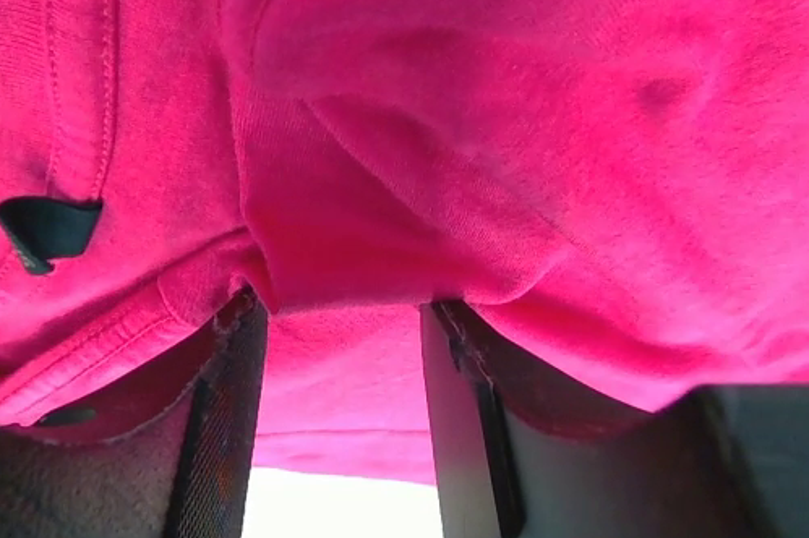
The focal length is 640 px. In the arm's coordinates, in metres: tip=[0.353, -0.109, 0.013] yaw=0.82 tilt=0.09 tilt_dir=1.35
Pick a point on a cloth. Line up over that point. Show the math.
Cloth: pixel (547, 75)
Where the gripper would land: (348, 293)
Offset right in the image ≈ 0.033 m
Offset up in the image ≈ 0.061 m
Image right, in the arm's axes = (cos(yaw), sin(yaw)) = (cos(0.82), sin(0.82)) = (0.682, 0.731)
Image up, in the arm's axes = (-sin(yaw), cos(yaw)) = (-0.731, 0.682)
Move = offset right · image right + offset up · image up = 0.033 · (0.682, 0.731) + 0.061 · (-0.731, 0.682) = (-0.022, 0.066) m
New position = tip + move = (0.353, -0.109) + (-0.022, 0.066) = (0.331, -0.043) m
Distance to move = √((-0.022)² + 0.066²) = 0.070 m
Lined up already (within 0.02 m)? 0.070 ≥ 0.02, so no
